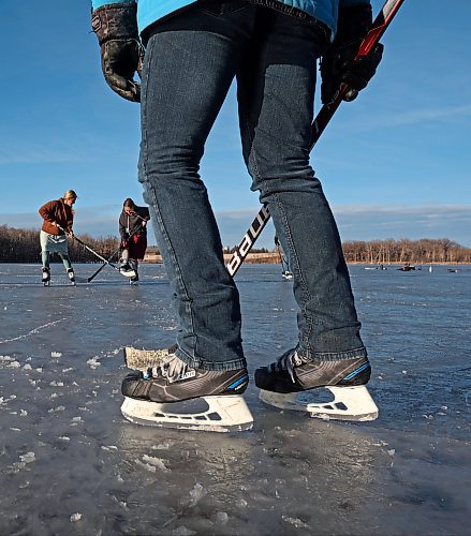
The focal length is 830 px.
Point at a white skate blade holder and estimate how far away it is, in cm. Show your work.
Location: (192, 413)
Opposite edges: (121, 412), (251, 415)
Apparent size = sqrt((251 - 121)^2 + (415 - 412)^2) = 130 px
Physical size ≈ 30.4 cm
Depth = focal length * physical size / apparent size = 830 * 30.4 / 130 = 194.1 cm
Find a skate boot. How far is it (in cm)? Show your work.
Location: (187, 398)
Opposite edges: (121, 391), (245, 402)
Apparent size = sqrt((245 - 121)^2 + (402 - 391)^2) = 124 px
Physical size ≈ 29.2 cm
Depth = focal length * physical size / apparent size = 830 * 29.2 / 124 = 195.5 cm
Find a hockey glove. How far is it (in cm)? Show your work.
Location: (347, 55)
Opposite edges: (329, 103), (362, 4)
Apparent size = sqrt((362 - 329)^2 + (103 - 4)^2) = 104 px
Physical size ≈ 27.2 cm
Depth = focal length * physical size / apparent size = 830 * 27.2 / 104 = 217.1 cm
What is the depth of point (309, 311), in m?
2.053
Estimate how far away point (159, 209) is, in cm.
199.8
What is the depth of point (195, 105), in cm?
194.6
